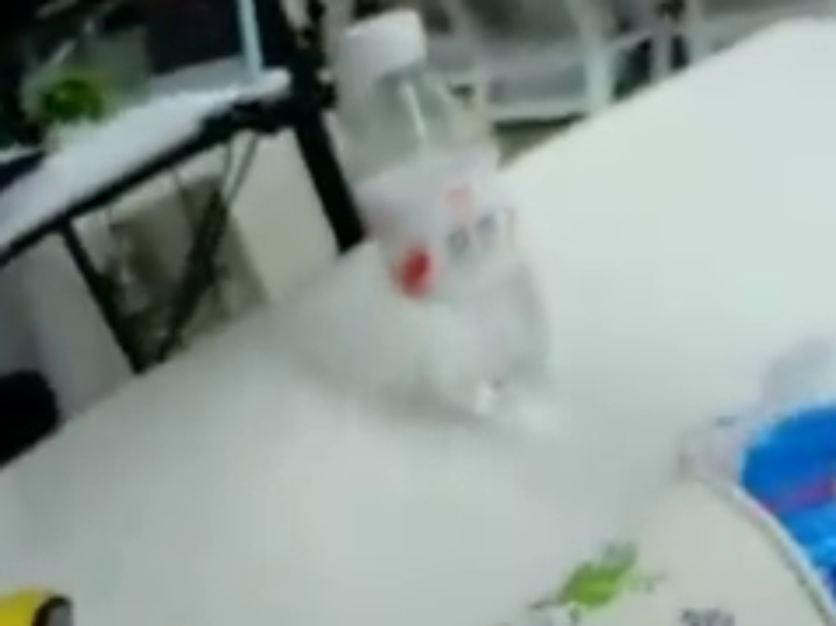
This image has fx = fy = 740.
- The bottle less wide than 40 mm?
(A) No
(B) Yes
- (A)
- Work out how far the bottle is from the camera's viewpoint.
(A) 282 mm
(B) 169 mm
(C) 787 mm
(D) 471 mm
- (A)
